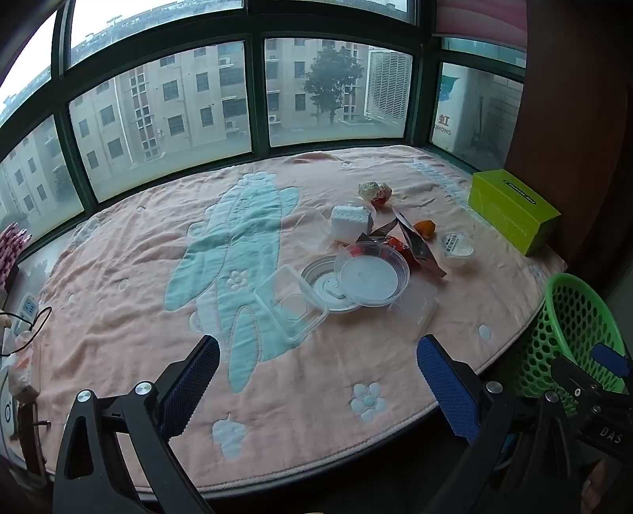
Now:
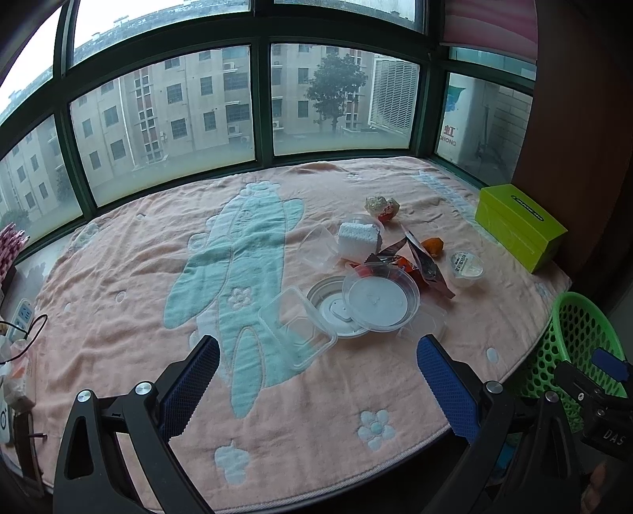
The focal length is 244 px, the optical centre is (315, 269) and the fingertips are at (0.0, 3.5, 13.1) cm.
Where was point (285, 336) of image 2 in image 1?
[280, 313]
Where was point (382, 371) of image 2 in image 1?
[373, 345]
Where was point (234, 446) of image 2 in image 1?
[231, 420]
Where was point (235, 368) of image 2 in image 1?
[232, 345]
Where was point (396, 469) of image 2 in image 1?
[389, 442]
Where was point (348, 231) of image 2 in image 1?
[340, 214]
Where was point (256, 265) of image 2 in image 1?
[253, 249]
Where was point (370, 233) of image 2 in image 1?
[361, 215]
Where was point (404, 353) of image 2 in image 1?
[395, 328]
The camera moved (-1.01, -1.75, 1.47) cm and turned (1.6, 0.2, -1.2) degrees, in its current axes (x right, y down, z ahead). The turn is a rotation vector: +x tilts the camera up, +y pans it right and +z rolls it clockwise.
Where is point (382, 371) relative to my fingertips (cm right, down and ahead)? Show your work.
In image 1: (373, 345)
Lens distortion: too large to triangulate
Depth by eye ≈ 24.8 cm
Right of the camera ≈ 7.4 cm
Down from the camera ≈ 11.4 cm
From the fingertips = (right, down, depth) − fingertips = (7.4, 11.4, 24.8) − (0.0, 3.5, 13.1) = (7.4, 7.9, 11.7) cm
Between the fingers? no
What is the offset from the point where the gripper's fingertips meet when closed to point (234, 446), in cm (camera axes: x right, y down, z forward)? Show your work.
In image 1: (231, 420)
Lens distortion: too large to triangulate
Depth by eye ≈ 18.3 cm
Right of the camera ≈ -8.0 cm
Down from the camera ≈ 17.5 cm
From the fingertips = (right, down, depth) − fingertips = (-8.0, 17.5, 18.3) − (0.0, 3.5, 13.1) = (-8.0, 14.0, 5.2) cm
Between the fingers? no
